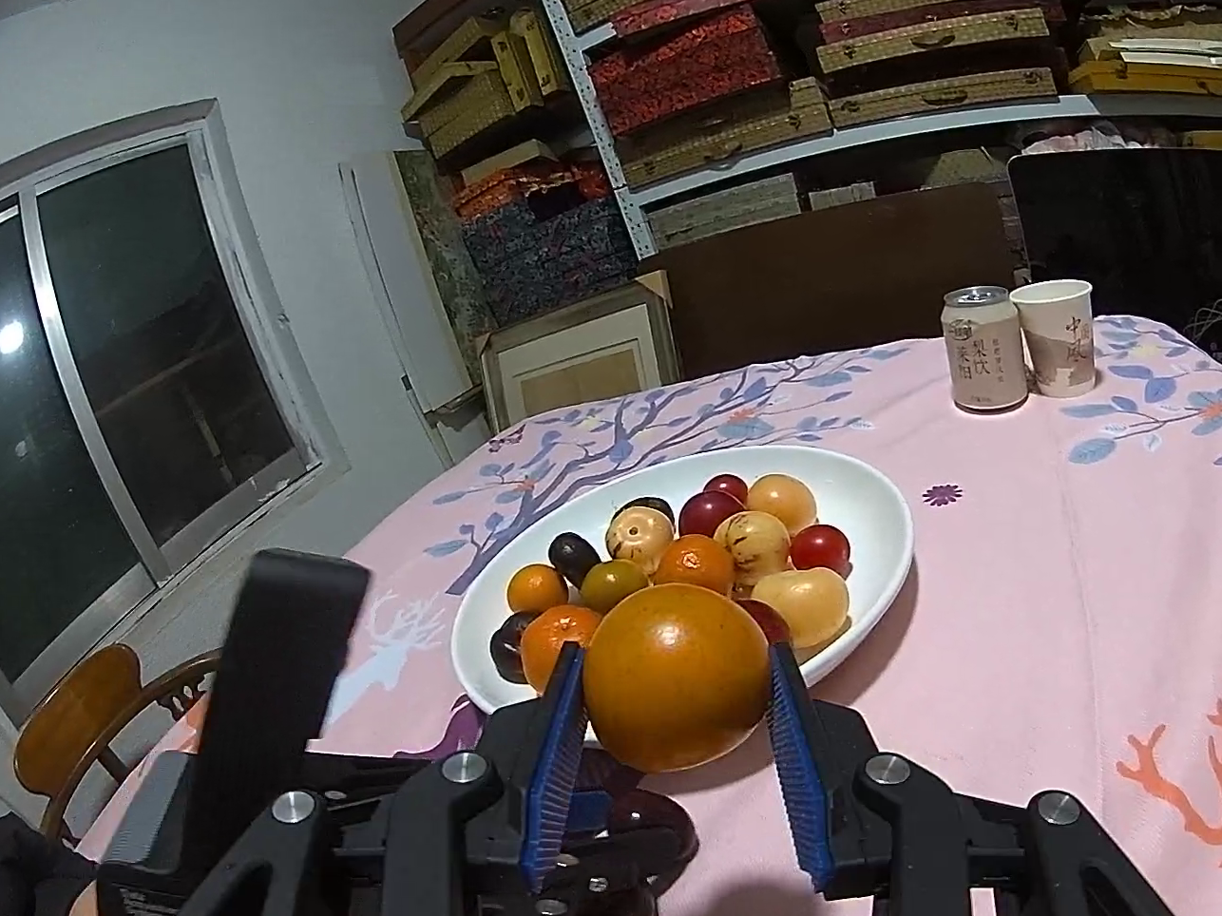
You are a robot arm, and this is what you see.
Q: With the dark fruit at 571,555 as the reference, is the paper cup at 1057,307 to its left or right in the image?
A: right
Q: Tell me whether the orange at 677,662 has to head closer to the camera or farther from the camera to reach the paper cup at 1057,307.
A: farther
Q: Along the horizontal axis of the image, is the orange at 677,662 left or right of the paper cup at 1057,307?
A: left
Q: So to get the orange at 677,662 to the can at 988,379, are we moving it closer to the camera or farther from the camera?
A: farther
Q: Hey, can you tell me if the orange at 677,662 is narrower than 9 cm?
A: yes
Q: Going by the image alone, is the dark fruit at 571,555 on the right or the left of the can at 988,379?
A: left
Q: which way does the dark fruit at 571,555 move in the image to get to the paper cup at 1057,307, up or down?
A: up
